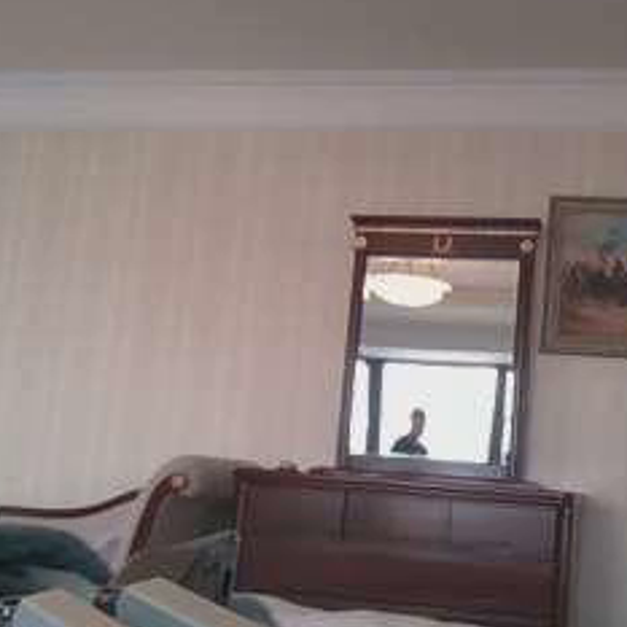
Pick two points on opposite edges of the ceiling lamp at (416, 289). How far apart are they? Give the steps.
Real size ≈ 28.6 cm
Edges: (373, 275), (442, 298)
Size in pixels = √((442 − 373)² + (298 − 275)²) = 73 px
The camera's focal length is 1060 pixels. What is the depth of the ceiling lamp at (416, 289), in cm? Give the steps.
Depth = focal length × real size ÷ size in pixels = 1060 × 28.6 ÷ 73 = 415.3 cm
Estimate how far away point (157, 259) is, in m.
4.338
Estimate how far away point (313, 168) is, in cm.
427.5
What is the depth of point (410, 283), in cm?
408.9
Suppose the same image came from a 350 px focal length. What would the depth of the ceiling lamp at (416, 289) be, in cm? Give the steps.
Depth = focal length × real size ÷ size in pixels = 350 × 28.6 ÷ 73 = 137.1 cm
